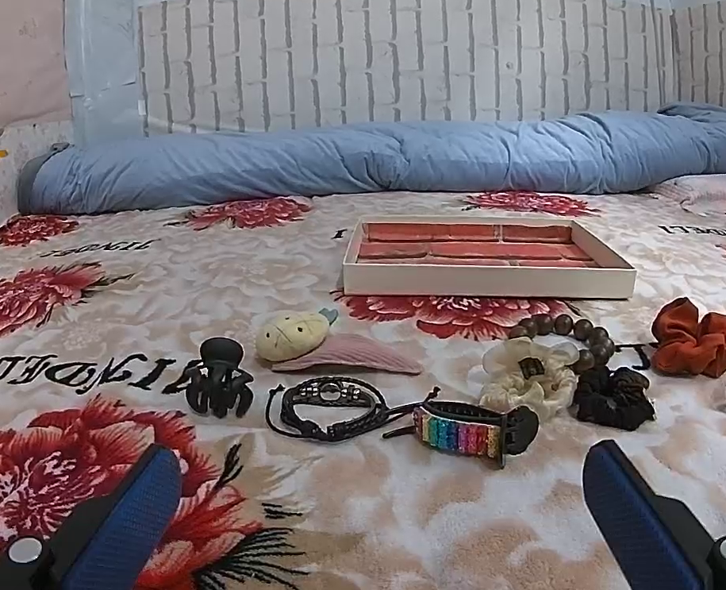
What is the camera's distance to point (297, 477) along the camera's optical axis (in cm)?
26.1

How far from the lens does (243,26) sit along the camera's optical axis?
1.335m

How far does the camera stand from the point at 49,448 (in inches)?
10.40

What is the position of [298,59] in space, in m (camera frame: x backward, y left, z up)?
(-1.381, 0.201, 0.722)

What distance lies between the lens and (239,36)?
1345 millimetres

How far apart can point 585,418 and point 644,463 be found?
58 millimetres

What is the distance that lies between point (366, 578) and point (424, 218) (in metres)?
0.593

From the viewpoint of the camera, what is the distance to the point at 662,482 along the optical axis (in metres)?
0.214

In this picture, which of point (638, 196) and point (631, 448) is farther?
point (638, 196)

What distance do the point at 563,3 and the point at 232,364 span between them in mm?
1590

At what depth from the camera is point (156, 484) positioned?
0.097 metres

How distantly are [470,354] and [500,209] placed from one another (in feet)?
1.969

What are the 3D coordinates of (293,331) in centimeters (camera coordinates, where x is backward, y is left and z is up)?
(-36.6, 5.2, -2.7)

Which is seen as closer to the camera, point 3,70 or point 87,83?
point 3,70

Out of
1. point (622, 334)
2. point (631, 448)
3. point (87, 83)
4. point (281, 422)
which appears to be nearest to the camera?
point (631, 448)

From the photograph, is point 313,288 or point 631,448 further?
point 313,288

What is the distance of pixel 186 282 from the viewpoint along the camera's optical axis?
581 millimetres

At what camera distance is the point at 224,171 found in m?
1.072

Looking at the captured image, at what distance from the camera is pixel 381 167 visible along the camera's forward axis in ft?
3.544

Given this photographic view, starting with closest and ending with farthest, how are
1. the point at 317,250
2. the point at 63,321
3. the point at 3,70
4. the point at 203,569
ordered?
the point at 203,569
the point at 63,321
the point at 317,250
the point at 3,70

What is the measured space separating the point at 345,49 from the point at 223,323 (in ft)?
3.943

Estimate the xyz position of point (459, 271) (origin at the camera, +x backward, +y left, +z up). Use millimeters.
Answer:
(-501, -100, 24)

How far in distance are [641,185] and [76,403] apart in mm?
1231
